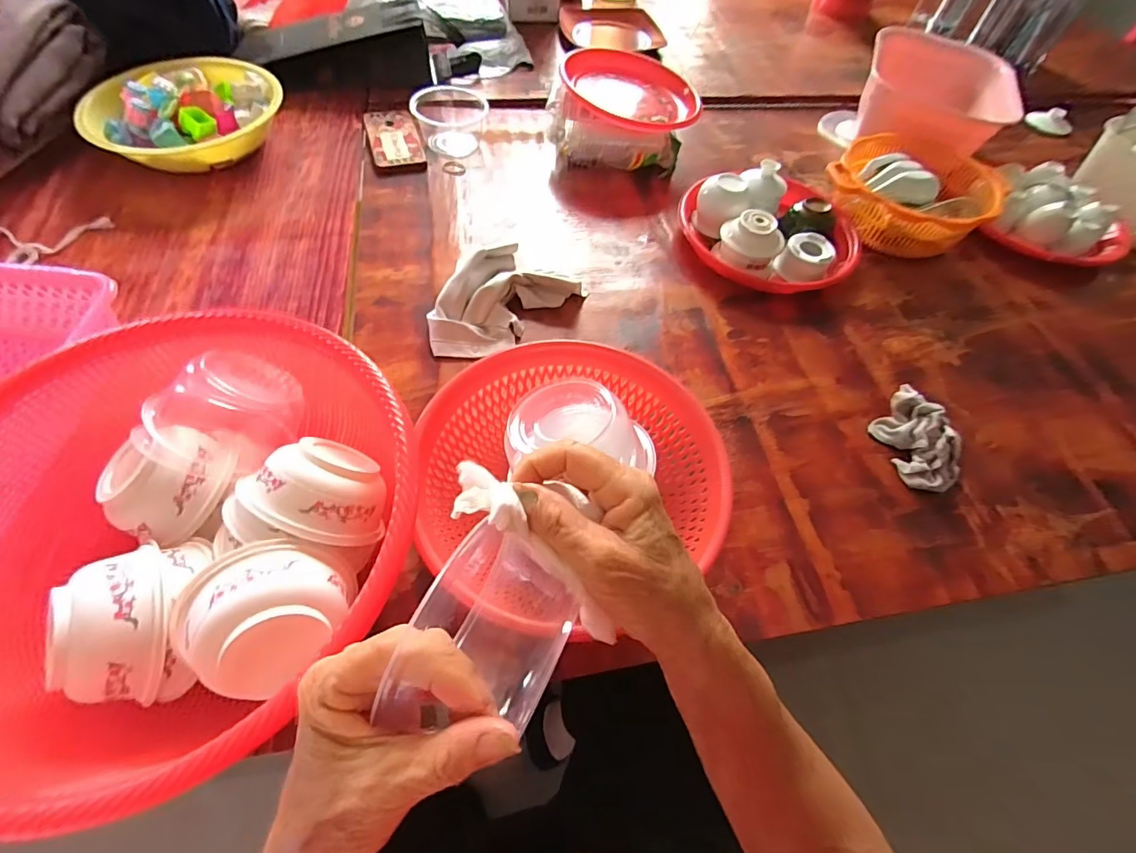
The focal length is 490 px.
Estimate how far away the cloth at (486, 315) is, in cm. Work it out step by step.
Edge pixels: (434, 356), (556, 273)
Real size ≈ 17.6 cm
Apparent size = √((556 - 434)² + (356 - 273)²) = 148 px
Distance = focal length × real size / apparent size = 490 × 17.6 / 148 = 58.3 cm
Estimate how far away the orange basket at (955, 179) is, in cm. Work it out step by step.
Edge pixels: (831, 195), (1005, 195)
Real size ≈ 25.7 cm
Apparent size = 1005 - 831 = 174 px
Distance = focal length × real size / apparent size = 490 × 25.7 / 174 = 72.4 cm
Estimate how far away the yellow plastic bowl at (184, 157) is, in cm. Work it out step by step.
Edge pixels: (72, 119), (282, 104)
Real size ≈ 30.2 cm
Apparent size = √((282 - 72)² + (119 - 104)²) = 211 px
Distance = focal length × real size / apparent size = 490 × 30.2 / 211 = 70.1 cm
